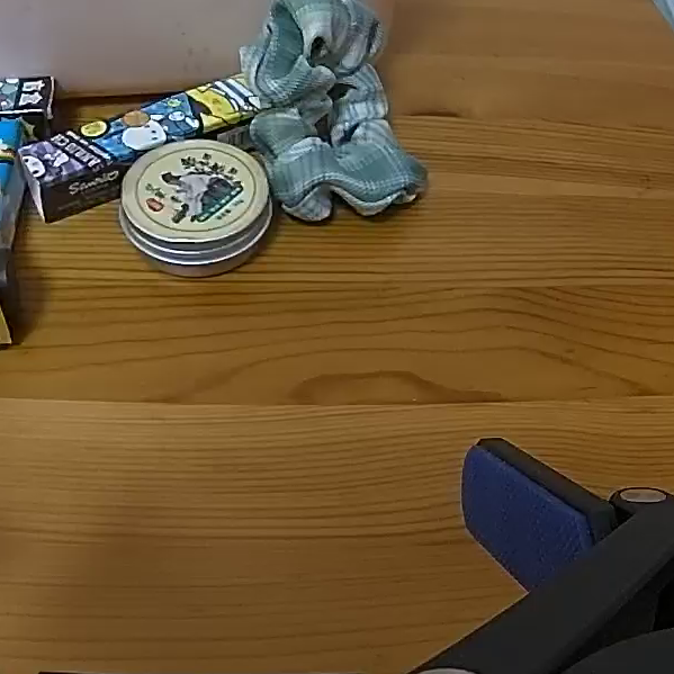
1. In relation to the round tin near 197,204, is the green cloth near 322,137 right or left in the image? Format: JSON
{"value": "right"}
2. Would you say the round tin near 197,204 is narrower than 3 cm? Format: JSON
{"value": false}
